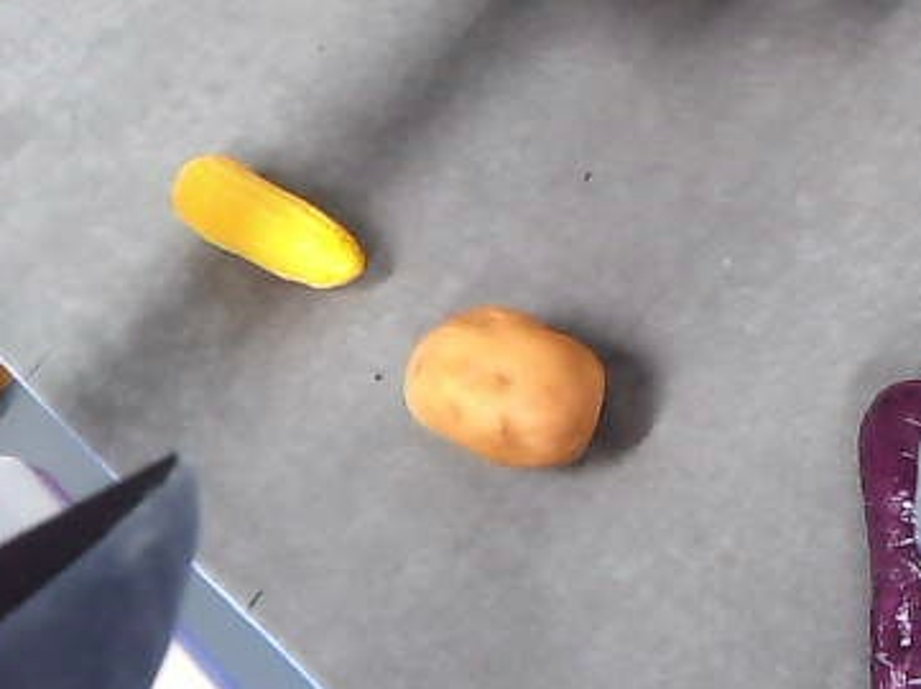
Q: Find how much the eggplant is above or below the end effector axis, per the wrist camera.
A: 174 mm down
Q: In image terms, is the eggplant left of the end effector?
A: no
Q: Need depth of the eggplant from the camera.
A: 370 mm
